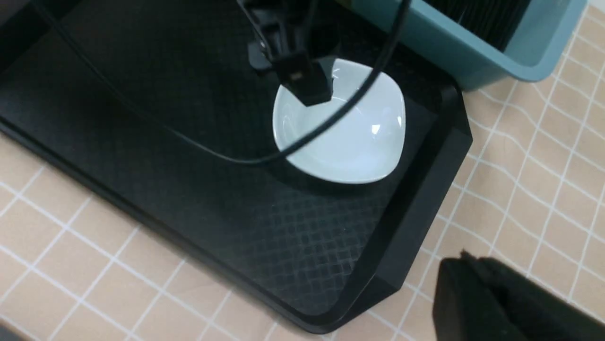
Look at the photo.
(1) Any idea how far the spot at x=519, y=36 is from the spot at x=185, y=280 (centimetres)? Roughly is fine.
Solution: 44
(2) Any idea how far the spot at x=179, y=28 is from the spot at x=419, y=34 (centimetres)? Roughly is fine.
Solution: 24
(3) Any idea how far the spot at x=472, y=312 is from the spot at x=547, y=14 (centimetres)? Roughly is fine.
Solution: 47
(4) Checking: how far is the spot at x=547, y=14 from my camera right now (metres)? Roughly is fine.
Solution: 0.46
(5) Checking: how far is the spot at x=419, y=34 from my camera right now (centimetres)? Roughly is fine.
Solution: 43
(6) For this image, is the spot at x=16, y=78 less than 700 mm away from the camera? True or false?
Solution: True
